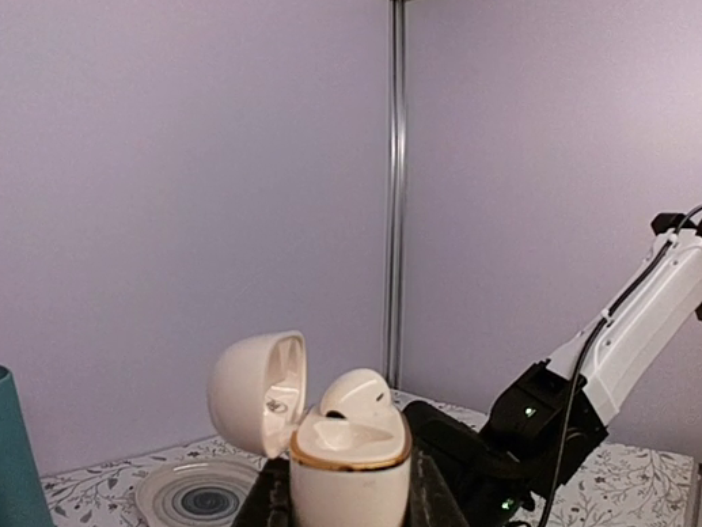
Input: Which one is more in the foreground, the surface at (492, 121) or the surface at (215, 11)? Reply in plain English.
Output: The surface at (215, 11), I think.
Input: Between the surface at (167, 124) and the surface at (318, 22), what's closest to the camera? Reply in plain English.
Output: The surface at (167, 124) is nearer the lens.
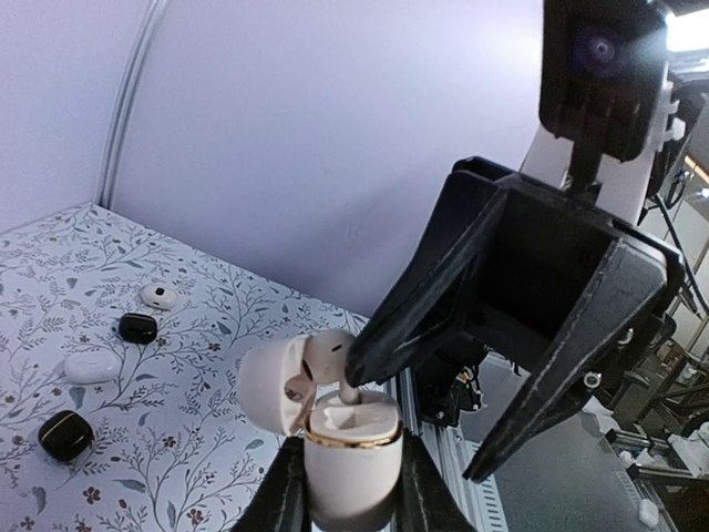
Input: Which one is more in the foreground, the surface at (370, 124) or the surface at (263, 405)? Reply in plain English.
Output: The surface at (263, 405), I think.
Input: Between the surface at (331, 223) and the surface at (227, 378), what's closest to the camera? Reply in plain English.
Output: The surface at (227, 378) is nearer the lens.
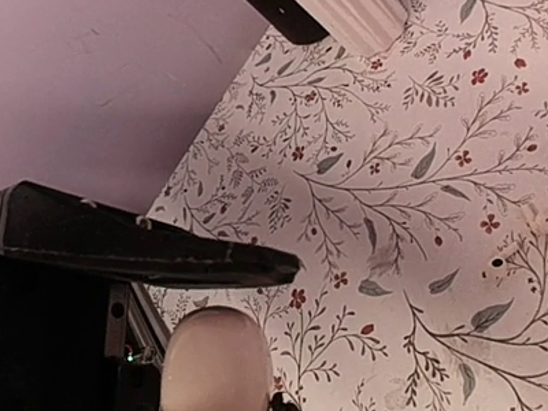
Input: Between the surface at (396, 225) and the surface at (47, 252), what's closest to the camera? Reply in plain English.
Output: The surface at (47, 252) is nearer the lens.
